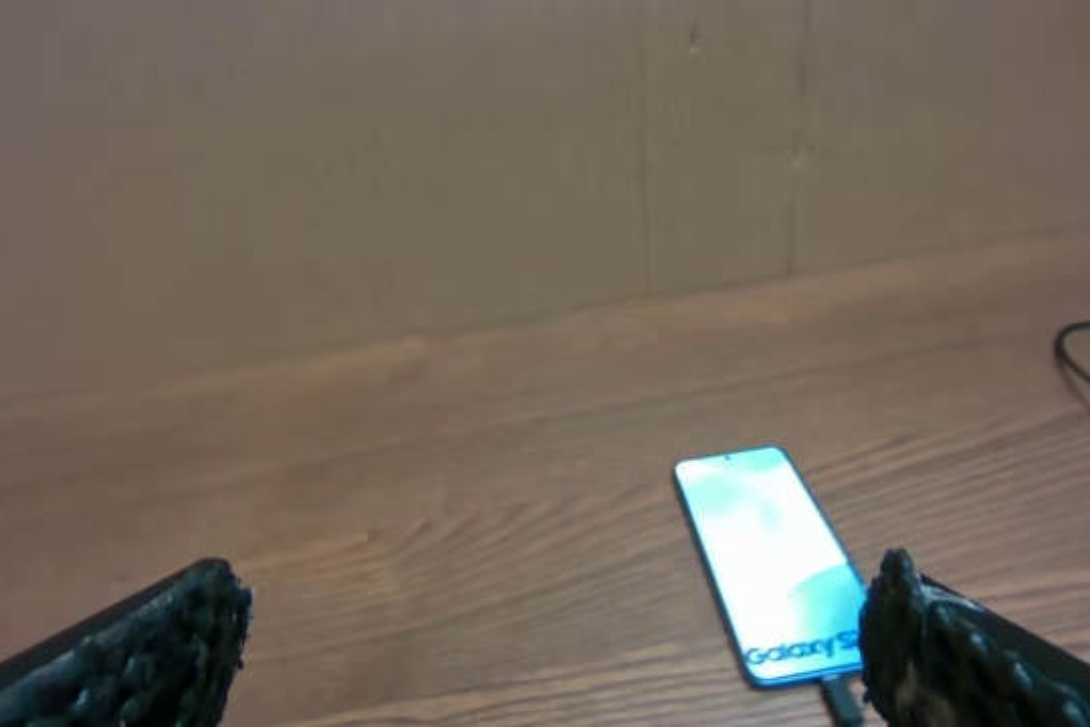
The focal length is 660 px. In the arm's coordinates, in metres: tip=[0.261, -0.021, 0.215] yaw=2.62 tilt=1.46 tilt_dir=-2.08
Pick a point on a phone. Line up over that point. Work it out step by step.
Phone: pixel (784, 576)
Where the gripper would land: below the image
Offset right in the image ≈ 0.101 m
Offset up in the image ≈ 0.174 m
Image right, in the arm's axes = (cos(yaw), sin(yaw)) = (cos(2.62), sin(2.62)) = (-0.867, 0.498)
Image up, in the arm's axes = (-sin(yaw), cos(yaw)) = (-0.498, -0.867)
Move = offset right * image right + offset up * image up = 0.101 * (-0.867, 0.498) + 0.174 * (-0.498, -0.867) = (-0.174, -0.101) m
Target = tip + move = (0.261, -0.021) + (-0.174, -0.101) = (0.087, -0.122) m
Distance to move = sqrt((-0.174)^2 + (-0.101)^2) = 0.201 m
Already lined up (within 0.02 m)? 0.201 >= 0.02, so no
